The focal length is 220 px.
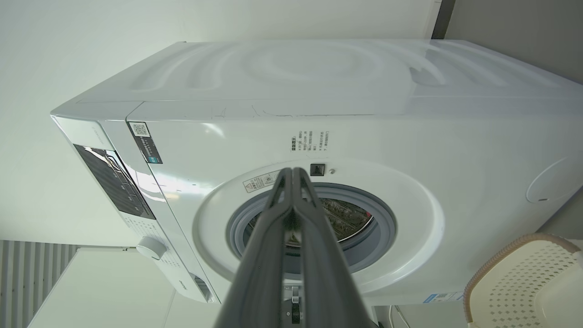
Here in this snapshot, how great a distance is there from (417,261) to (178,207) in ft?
1.682

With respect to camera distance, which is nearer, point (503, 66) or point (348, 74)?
point (348, 74)

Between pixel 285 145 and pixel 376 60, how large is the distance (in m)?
0.334

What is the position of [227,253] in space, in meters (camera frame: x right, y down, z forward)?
(-0.141, 0.205, 0.500)

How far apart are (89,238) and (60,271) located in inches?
9.97

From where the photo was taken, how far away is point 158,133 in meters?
0.285

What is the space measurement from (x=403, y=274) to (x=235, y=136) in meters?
0.514

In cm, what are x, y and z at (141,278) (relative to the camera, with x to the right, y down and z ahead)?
(-86.2, 67.5, 125.9)

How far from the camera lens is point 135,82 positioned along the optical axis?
371mm

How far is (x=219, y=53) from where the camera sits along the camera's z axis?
0.541 m

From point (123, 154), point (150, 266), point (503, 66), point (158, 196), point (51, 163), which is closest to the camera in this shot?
point (123, 154)

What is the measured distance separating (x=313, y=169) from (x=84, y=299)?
5.265ft

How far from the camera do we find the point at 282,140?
0.291 meters

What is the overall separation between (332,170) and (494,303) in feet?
1.625

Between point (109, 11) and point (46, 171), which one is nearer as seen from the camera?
point (109, 11)

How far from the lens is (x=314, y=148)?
29.7 centimetres

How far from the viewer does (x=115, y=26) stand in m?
0.720

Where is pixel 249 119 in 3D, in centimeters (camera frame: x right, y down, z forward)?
(-5.1, -5.2, 27.4)

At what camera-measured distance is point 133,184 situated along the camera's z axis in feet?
1.145

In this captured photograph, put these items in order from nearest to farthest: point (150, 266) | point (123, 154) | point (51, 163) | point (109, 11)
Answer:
1. point (123, 154)
2. point (109, 11)
3. point (51, 163)
4. point (150, 266)

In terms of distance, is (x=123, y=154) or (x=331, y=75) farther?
(x=331, y=75)

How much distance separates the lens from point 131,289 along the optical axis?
1.206 meters

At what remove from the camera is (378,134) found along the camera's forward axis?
0.285 metres
